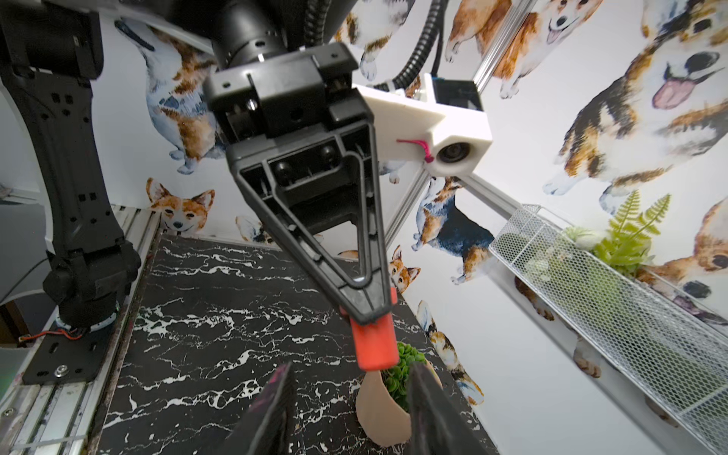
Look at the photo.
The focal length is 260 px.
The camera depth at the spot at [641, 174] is 46.9 centimeters.
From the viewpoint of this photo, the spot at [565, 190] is 55.8 centimeters away.
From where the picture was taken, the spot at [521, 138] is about 64.7 centimeters away.
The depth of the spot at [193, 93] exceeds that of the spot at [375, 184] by 42.5 centimeters.
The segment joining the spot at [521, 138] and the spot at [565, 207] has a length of 19.9 centimeters.
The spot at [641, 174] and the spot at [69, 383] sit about 96.4 centimeters from each other.
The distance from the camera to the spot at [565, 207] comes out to 55.4 centimeters.
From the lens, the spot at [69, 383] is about 33.8 centimeters away.
